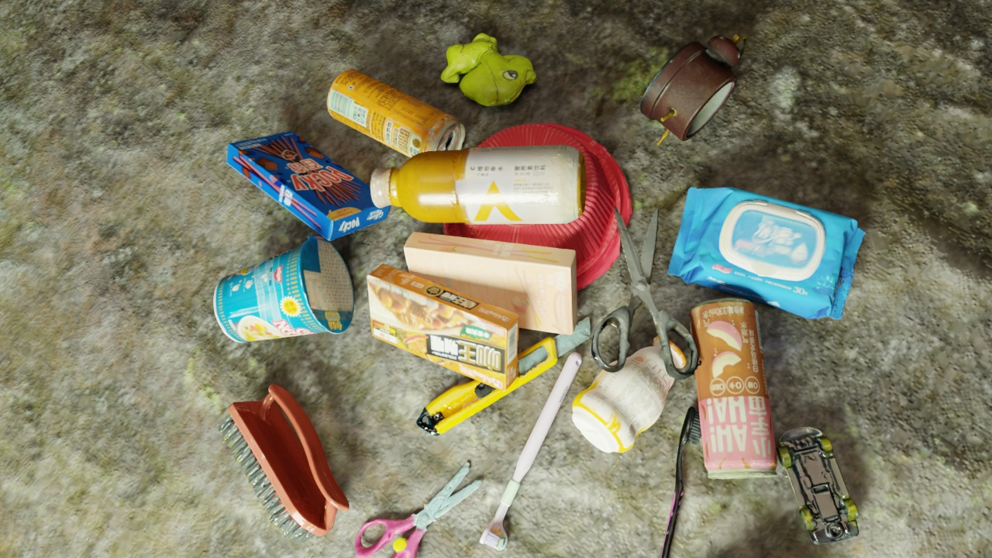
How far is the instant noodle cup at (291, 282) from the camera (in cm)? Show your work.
Opposite edges: (213, 294), (354, 294)
Actual span ≈ 13.8 cm
Span in pixels = 354 - 213 = 141 px
Focal length ≈ 710 px
Distance from the camera = focal length · actual span / span in pixels = 710 · 13.8 / 141 = 69.5 cm
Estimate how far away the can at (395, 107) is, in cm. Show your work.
Opposite edges: (331, 84), (462, 148)
Actual span ≈ 15.4 cm
Span in pixels = √((462 - 331)² + (148 - 84)²) = 146 px
Distance from the camera = focal length · actual span / span in pixels = 710 · 15.4 / 146 = 74.9 cm
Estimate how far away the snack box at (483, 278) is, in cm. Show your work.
Opposite edges: (407, 269), (576, 289)
Actual span ≈ 15.7 cm
Span in pixels = √((576 - 407)² + (289 - 269)²) = 170 px
Distance from the camera = focal length · actual span / span in pixels = 710 · 15.7 / 170 = 65.6 cm
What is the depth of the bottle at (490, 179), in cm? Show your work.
Opposite edges: (369, 185), (584, 185)
Actual span ≈ 19.0 cm
Span in pixels = 584 - 369 = 215 px
Distance from the camera = focal length · actual span / span in pixels = 710 · 19.0 / 215 = 62.7 cm
